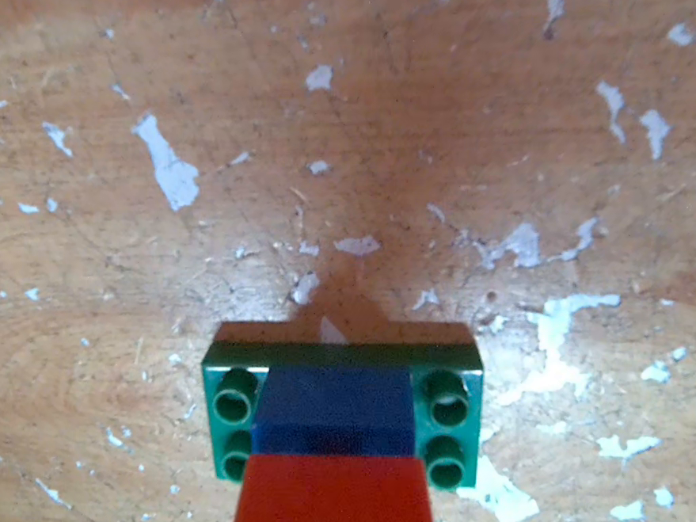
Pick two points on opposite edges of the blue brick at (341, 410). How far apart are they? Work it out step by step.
Physical size ~ 3.0 cm
Edge pixels: (257, 409), (414, 412)
Size in pixels = sqrt((414 - 257)**2 + (412 - 409)**2) = 157 px
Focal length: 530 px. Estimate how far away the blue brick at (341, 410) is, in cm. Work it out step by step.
Depth = focal length * physical size / size in pixels = 530 * 3.0 / 157 = 10.1 cm
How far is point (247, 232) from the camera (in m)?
0.121
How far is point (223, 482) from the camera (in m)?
0.146
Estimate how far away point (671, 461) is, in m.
0.132
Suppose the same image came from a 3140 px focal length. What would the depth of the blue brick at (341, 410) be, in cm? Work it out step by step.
Depth = focal length * physical size / size in pixels = 3140 * 3.0 / 157 = 60.0 cm
